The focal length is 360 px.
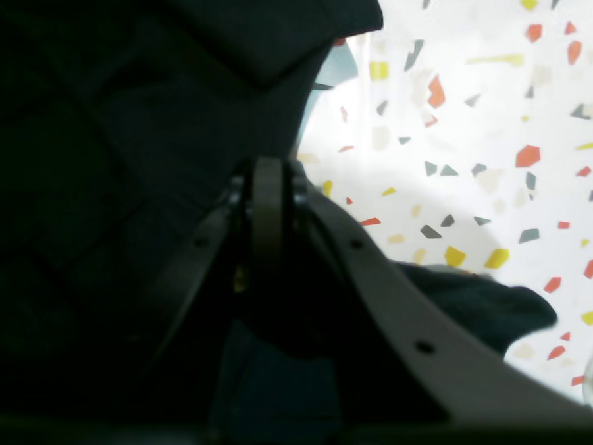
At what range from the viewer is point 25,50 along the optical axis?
0.519ft

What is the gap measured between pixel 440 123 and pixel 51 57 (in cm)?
19.6

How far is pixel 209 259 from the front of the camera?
7.8 cm

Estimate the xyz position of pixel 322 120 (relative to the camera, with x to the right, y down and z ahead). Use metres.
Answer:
(0.014, -0.054, 0.193)

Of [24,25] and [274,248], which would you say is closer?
[274,248]

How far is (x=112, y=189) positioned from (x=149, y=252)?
3.8 cm

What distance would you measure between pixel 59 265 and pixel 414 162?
20.7 centimetres

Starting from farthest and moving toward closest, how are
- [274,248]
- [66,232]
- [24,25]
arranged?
[66,232]
[24,25]
[274,248]

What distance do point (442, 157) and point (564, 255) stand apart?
9.7cm

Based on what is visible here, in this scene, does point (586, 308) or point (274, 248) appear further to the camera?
point (586, 308)

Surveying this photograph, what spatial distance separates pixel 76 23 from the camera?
6.17 inches

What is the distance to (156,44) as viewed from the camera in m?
0.16

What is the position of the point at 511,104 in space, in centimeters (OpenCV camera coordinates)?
(11.4, -6.3, 19.7)

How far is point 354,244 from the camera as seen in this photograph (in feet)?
0.28

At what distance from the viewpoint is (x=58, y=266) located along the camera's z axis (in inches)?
7.76

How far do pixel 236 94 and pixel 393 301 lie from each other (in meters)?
0.13

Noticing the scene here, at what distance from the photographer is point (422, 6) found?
18.3 cm

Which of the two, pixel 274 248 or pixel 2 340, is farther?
pixel 2 340

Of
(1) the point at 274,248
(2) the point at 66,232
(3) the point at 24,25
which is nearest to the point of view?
(1) the point at 274,248

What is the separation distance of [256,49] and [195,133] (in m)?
0.05

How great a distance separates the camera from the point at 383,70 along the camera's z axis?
0.619ft

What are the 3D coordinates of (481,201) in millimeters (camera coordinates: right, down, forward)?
(104, -12, 209)

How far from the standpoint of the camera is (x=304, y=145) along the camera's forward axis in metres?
0.20
